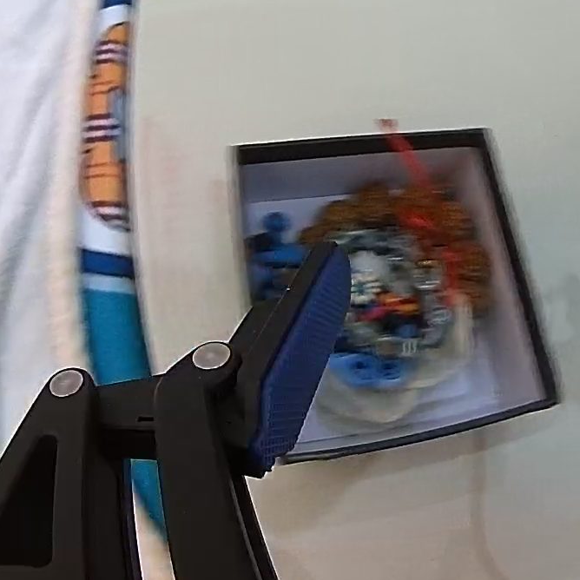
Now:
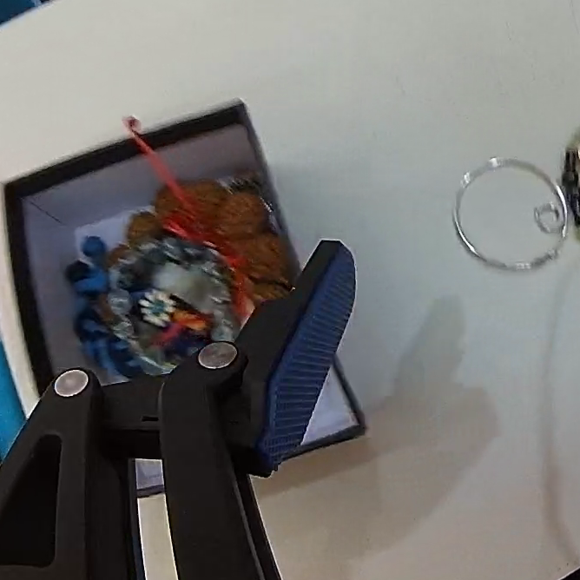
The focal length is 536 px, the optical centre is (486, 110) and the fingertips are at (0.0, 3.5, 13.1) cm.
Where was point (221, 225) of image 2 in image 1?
[433, 226]
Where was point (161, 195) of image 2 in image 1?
[367, 189]
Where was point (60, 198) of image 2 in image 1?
[276, 171]
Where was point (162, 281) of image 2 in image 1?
[360, 265]
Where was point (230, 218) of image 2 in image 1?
[446, 221]
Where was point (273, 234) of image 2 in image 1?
[477, 241]
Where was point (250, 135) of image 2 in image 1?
[486, 156]
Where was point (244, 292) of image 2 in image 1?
[452, 286]
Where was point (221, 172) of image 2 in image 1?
[425, 181]
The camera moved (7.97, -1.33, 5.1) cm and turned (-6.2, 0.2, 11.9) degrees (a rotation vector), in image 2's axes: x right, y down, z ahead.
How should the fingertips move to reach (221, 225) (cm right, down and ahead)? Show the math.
Match in image 1: (433, 226)
Lens distortion: too large to triangulate
Depth by eye ≈ 17.2 cm
Right of the camera ≈ -9.5 cm
Down from the camera ≈ 4.1 cm
From the fingertips = (right, down, depth) - fingertips = (-9.5, 4.1, 17.2) - (0.0, 3.5, 13.1) = (-9.5, 0.6, 4.1) cm
If I closed now, would that point be between the fingertips? no
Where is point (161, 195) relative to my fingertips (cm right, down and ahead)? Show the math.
Match in image 1: (367, 189)
Lens distortion: too large to triangulate
Depth by eye ≈ 17.9 cm
Right of the camera ≈ -12.7 cm
Down from the camera ≈ 3.3 cm
From the fingertips = (right, down, depth) - fingertips = (-12.7, 3.3, 17.9) - (0.0, 3.5, 13.1) = (-12.7, -0.2, 4.8) cm
If I closed now, would that point be between the fingertips? no
